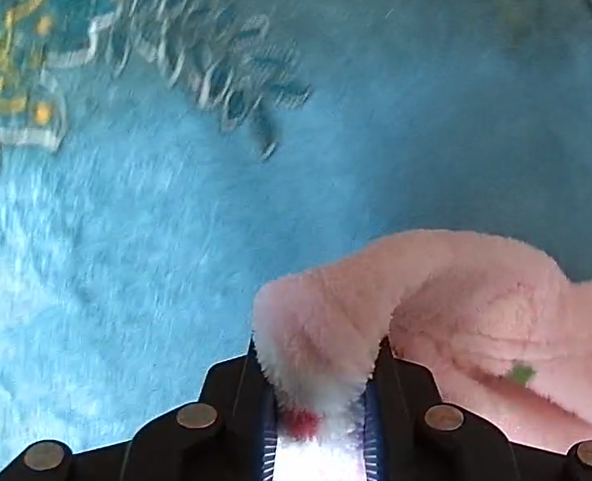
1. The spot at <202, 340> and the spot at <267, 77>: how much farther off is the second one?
roughly 3.8 centimetres
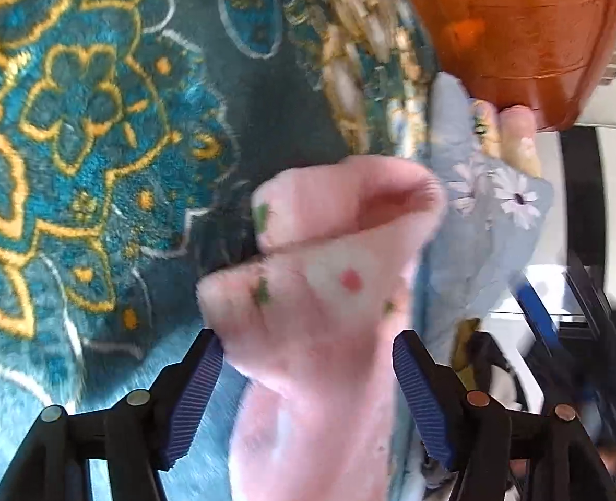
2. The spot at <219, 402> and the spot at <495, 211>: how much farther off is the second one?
roughly 67.5 centimetres
